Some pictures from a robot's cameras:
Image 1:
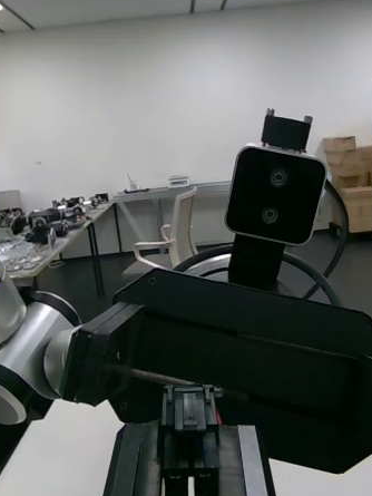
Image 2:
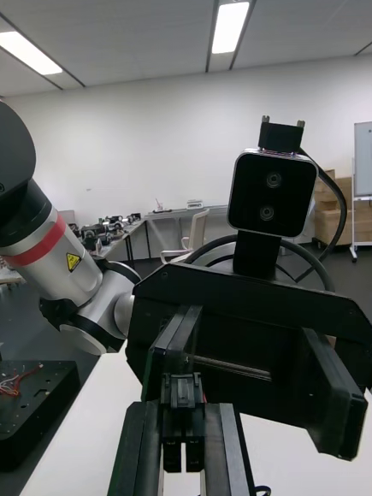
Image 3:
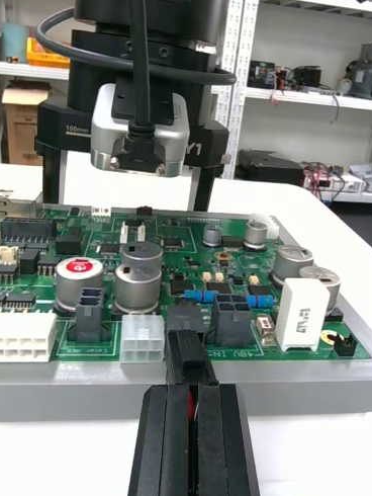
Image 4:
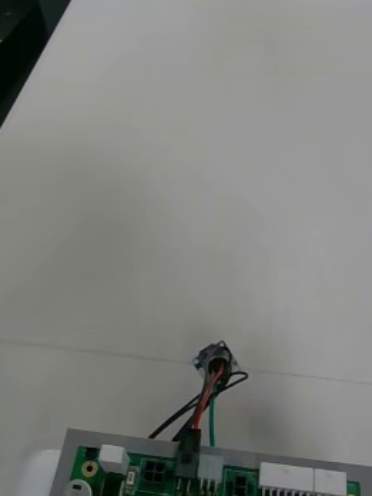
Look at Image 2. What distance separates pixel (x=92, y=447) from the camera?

0.70 m.

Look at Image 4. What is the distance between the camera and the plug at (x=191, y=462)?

0.34 m.

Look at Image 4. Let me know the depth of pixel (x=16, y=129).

0.79 m.

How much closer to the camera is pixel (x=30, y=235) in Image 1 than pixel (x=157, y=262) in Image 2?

1.94 m.

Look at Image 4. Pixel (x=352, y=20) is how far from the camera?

0.92 m.

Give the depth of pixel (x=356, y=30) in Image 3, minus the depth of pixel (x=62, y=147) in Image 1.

-2.27 m.

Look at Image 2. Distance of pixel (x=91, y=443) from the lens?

0.71 m.

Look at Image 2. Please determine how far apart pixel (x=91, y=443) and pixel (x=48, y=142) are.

5.07 m.

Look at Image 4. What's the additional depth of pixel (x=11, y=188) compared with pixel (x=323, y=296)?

0.12 m.

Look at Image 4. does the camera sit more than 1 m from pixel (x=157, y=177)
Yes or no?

No.

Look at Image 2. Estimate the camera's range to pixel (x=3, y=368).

2.12 m.

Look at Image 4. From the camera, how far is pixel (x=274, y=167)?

0.71 m.

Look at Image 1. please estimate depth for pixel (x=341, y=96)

4.67 m.

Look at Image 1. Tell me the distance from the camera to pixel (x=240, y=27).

4.60 m.

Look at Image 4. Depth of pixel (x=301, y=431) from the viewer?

0.51 m.

